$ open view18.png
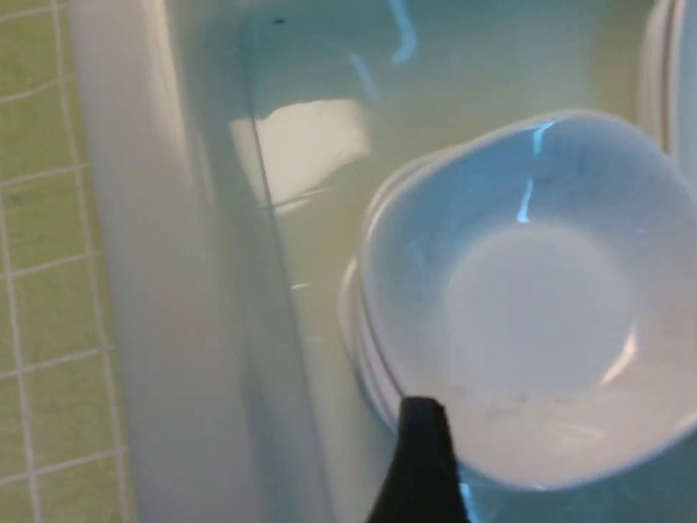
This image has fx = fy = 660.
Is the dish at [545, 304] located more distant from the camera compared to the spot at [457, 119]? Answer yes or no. No.
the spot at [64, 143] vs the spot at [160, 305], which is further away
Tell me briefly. That's the spot at [64, 143].
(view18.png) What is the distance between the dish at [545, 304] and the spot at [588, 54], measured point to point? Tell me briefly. ~162 mm
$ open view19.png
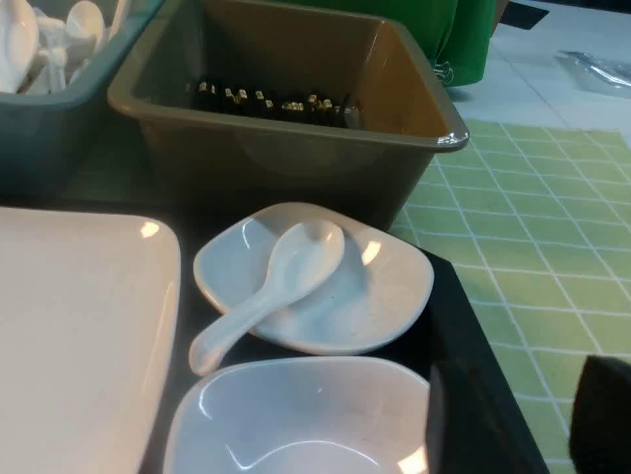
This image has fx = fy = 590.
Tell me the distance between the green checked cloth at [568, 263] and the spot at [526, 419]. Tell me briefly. The distance is about 169 mm.
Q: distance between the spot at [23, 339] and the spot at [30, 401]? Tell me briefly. 43 mm or so.
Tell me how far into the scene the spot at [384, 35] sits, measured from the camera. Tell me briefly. Estimated at 584 mm.
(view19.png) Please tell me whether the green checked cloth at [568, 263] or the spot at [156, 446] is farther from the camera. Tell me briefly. The green checked cloth at [568, 263] is further.
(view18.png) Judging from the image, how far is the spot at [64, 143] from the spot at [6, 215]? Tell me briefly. Estimated: 46 mm.
